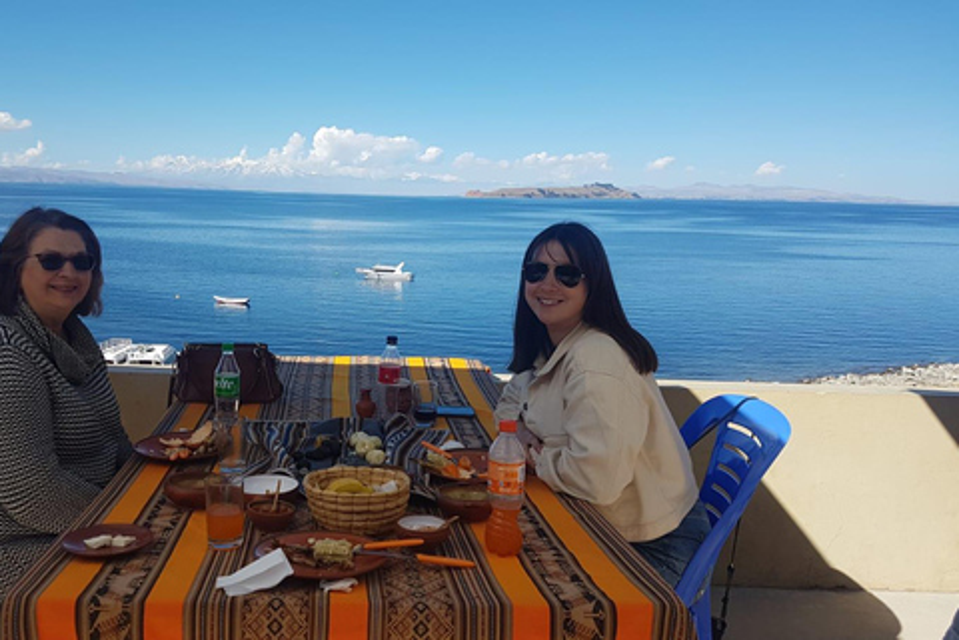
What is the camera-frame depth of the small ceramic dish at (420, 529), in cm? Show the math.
Opposite edges: (397, 522), (448, 537)
Real size across the view ≈ 11.4 cm
Size in the image = √((448 - 397)² + (537 - 522)²) = 53 px
Focal length ≈ 830 px
Distance from the camera = focal length × real size / size in the image = 830 × 11.4 / 53 = 178.5 cm
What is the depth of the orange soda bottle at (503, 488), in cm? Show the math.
Opposite edges: (507, 419), (504, 557)
Real size across the view ≈ 30.1 cm
Size in the image = √((507 - 504)² + (557 - 419)²) = 138 px
Distance from the camera = focal length × real size / size in the image = 830 × 30.1 / 138 = 181.0 cm
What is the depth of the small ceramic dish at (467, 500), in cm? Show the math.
Opposite edges: (436, 503), (490, 503)
Real size across the view ≈ 12.9 cm
Size in the image = 490 - 436 = 54 px
Distance from the camera = focal length × real size / size in the image = 830 × 12.9 / 54 = 198.3 cm
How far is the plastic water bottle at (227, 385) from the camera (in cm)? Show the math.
Opposite edges: (228, 343), (225, 426)
Real size across the view ≈ 24.9 cm
Size in the image = √((228 - 225)² + (426 - 343)²) = 83 px
Distance from the camera = focal length × real size / size in the image = 830 × 24.9 / 83 = 249.0 cm
